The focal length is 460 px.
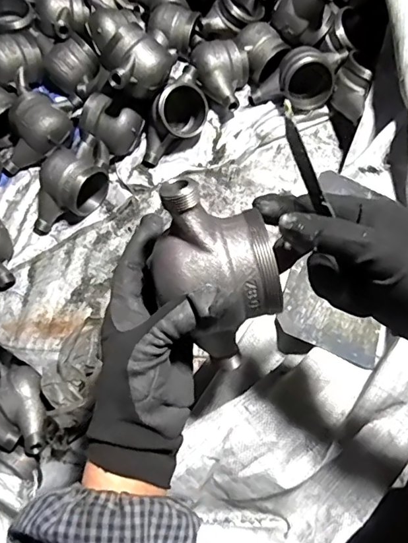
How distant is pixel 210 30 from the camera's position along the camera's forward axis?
0.781 m

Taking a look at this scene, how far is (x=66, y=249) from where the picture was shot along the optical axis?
708mm

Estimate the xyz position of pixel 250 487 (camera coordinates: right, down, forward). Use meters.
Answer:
(0.047, 0.217, 0.463)

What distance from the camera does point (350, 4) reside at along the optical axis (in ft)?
2.564

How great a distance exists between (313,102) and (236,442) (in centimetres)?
54.7

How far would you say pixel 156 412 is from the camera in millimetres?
285

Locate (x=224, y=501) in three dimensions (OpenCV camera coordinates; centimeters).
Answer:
(2.2, 24.7, 49.4)

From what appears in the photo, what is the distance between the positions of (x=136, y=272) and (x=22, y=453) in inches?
15.81

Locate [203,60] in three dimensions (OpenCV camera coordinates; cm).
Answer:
(-0.1, -33.4, 72.9)

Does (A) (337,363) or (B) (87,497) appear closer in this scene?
(B) (87,497)

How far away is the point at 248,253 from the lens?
0.978 feet

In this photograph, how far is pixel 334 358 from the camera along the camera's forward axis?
499 mm

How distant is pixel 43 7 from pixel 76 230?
394mm

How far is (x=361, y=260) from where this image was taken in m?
0.274

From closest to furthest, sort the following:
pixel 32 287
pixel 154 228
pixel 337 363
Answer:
pixel 154 228
pixel 337 363
pixel 32 287

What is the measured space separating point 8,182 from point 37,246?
12.6 cm

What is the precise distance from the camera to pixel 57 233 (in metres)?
0.716

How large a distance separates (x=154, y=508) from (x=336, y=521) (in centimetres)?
28.1

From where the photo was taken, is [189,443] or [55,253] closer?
[189,443]

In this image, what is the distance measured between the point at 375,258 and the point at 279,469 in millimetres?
276

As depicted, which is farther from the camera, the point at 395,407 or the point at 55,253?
the point at 55,253

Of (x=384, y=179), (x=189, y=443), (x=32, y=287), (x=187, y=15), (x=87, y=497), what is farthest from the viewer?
(x=187, y=15)

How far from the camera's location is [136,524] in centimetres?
25.1
